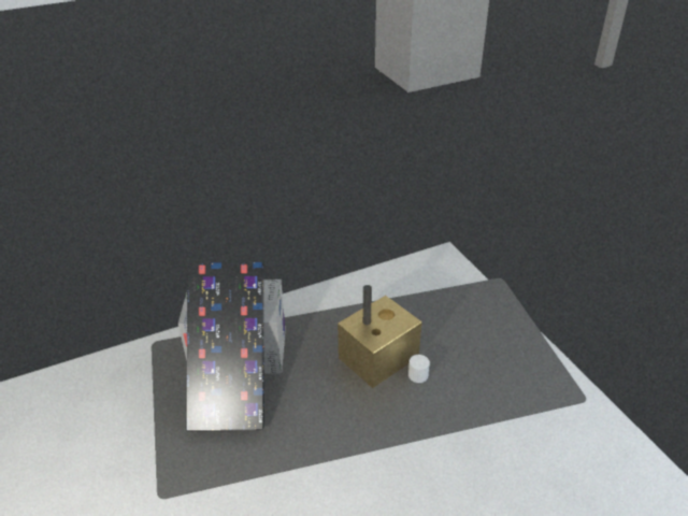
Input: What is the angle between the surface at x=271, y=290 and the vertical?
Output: About 90°.
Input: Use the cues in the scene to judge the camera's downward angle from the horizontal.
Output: About 38°.
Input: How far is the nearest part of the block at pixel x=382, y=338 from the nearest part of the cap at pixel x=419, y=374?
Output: About 1 centimetre.
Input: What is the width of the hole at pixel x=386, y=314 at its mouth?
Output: About 2 centimetres.
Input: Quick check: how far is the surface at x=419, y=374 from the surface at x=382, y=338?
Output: About 7 centimetres.
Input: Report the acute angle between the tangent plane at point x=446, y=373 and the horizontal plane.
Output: About 0°.
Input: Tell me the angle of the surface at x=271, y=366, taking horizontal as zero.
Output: About 90°.
